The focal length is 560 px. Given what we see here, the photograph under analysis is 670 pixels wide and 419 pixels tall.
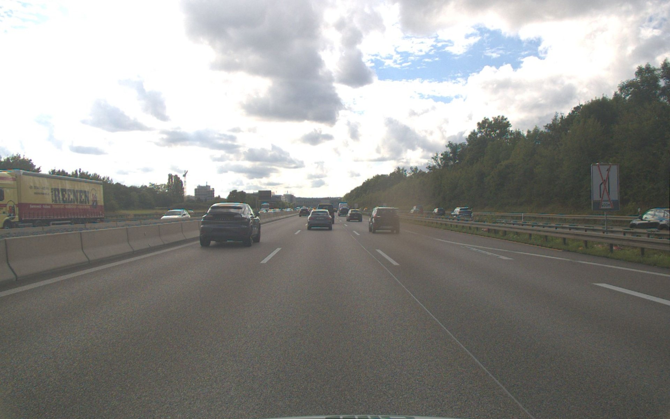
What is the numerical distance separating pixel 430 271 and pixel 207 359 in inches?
352

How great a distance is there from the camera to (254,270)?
540 inches

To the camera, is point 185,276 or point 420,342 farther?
point 185,276

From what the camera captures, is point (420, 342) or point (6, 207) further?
point (6, 207)

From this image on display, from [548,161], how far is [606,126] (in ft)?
25.2

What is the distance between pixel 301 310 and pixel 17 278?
6.70 meters

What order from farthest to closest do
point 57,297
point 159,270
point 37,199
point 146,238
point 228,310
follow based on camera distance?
point 37,199 → point 146,238 → point 159,270 → point 57,297 → point 228,310

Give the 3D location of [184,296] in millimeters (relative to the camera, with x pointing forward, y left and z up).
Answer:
(9649, 2673, -1469)

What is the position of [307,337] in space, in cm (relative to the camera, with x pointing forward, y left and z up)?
(676, 39, -150)

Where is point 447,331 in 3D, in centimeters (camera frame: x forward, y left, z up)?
(706, -134, -149)

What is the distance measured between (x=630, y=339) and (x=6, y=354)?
6935 mm

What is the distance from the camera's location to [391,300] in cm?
942

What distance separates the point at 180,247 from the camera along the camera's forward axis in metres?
21.4

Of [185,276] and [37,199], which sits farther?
[37,199]

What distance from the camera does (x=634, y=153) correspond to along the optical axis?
4884 centimetres

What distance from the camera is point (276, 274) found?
12.9m

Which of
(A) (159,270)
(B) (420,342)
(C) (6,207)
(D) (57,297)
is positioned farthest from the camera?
(C) (6,207)

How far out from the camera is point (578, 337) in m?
6.81

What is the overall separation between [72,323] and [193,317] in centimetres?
152

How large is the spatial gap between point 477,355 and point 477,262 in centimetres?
1094

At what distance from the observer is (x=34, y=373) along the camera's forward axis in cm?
514

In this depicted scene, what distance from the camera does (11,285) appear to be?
1052cm

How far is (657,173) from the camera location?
46.4 meters
